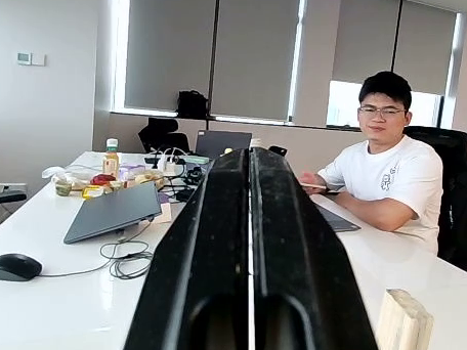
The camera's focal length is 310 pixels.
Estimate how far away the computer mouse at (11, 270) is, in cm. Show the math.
Real span ≈ 5.1 cm
Edges: (11, 254), (11, 280)
Span in the image = 280 - 254 = 26 px
Distance = focal length * real span / span in the image = 310 * 5.1 / 26 = 60.8 cm
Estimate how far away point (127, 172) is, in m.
1.31
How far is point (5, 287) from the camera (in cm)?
57.2
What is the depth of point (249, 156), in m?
0.09
